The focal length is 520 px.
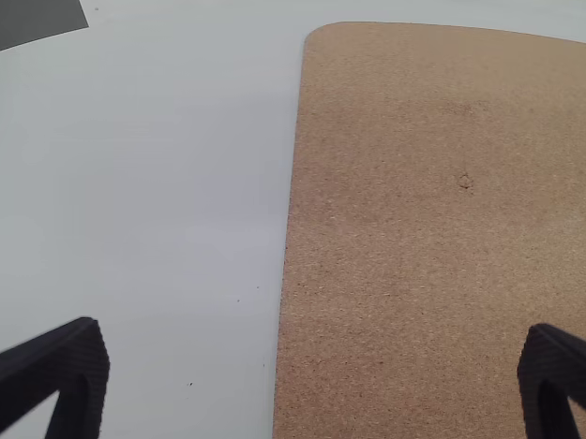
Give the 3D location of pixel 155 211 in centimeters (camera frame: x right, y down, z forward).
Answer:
(-9.8, -0.6, 35.5)

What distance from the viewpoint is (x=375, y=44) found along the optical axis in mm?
429

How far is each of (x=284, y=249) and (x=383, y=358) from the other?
9.5 cm

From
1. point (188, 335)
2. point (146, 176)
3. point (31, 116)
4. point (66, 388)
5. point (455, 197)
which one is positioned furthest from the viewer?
point (31, 116)

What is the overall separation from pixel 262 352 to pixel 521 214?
0.195 metres

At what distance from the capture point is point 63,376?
7.8cm

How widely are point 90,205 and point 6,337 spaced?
124 mm

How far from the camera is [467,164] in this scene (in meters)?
0.351

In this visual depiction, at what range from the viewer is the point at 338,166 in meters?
0.360

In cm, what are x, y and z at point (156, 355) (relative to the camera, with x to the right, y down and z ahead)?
(-8.5, 8.3, 29.8)

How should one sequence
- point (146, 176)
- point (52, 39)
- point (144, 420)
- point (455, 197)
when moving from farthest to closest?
point (52, 39) > point (146, 176) > point (455, 197) > point (144, 420)

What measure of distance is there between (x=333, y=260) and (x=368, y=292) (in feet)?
0.100

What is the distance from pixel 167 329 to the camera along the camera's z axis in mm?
307

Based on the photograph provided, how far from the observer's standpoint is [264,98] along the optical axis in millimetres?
403

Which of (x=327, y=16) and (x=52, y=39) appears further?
(x=52, y=39)

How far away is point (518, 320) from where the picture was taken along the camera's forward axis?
28.7 cm

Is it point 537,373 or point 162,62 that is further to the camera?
point 162,62

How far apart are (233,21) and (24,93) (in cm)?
23.2

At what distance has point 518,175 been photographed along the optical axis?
1.125 ft

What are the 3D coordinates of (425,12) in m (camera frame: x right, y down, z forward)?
(0.126, -0.203, 0.453)

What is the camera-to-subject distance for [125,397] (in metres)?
0.285

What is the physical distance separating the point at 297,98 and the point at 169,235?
149 mm

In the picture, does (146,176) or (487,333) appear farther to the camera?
(146,176)
